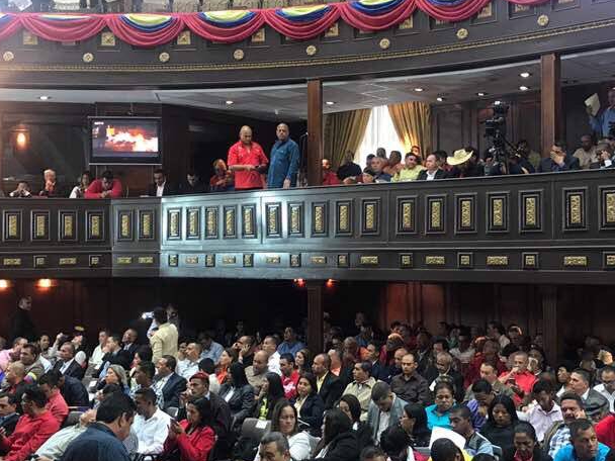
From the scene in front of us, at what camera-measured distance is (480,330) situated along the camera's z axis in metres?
13.2

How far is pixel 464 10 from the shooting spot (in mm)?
12137

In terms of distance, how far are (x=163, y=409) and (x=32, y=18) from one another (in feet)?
28.0

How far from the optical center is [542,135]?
37.8 ft

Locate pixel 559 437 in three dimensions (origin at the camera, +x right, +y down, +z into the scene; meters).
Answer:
(1.90, 1.56, 6.18)

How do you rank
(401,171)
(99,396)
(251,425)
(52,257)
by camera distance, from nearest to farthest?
(251,425) → (99,396) → (401,171) → (52,257)

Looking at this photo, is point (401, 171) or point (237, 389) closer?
point (237, 389)

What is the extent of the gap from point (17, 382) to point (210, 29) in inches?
288

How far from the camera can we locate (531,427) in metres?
6.17

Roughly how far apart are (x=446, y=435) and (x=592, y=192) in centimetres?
486

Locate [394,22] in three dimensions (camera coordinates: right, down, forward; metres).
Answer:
(1.36, -3.22, 12.90)

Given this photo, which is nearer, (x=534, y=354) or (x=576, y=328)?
(x=534, y=354)

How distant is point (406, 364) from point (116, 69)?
333 inches

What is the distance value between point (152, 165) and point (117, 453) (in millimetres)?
12847

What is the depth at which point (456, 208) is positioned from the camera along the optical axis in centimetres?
1120

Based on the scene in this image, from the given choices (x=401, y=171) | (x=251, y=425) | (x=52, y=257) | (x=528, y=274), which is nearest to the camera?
(x=251, y=425)

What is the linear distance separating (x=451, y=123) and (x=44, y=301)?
8.83 metres

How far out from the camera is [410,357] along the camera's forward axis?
9055mm

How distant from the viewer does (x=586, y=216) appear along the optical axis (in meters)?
9.95

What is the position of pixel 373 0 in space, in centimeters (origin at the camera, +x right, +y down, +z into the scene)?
(104, -361, 1307)

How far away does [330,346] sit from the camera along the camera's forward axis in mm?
12789

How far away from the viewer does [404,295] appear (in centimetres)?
1586
